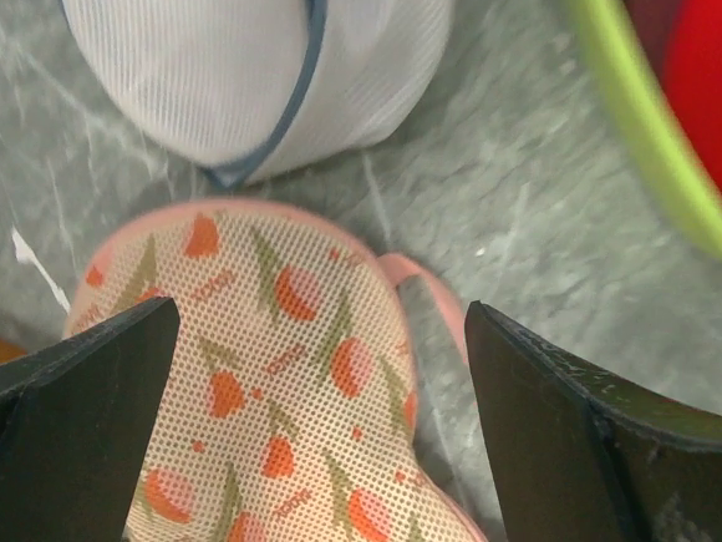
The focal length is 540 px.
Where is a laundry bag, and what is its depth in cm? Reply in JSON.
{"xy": [260, 46], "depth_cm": 24.7}
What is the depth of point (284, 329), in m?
0.268
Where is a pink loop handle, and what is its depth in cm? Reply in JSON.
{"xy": [400, 267], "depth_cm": 29.9}
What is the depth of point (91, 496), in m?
0.099
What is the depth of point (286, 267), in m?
0.267
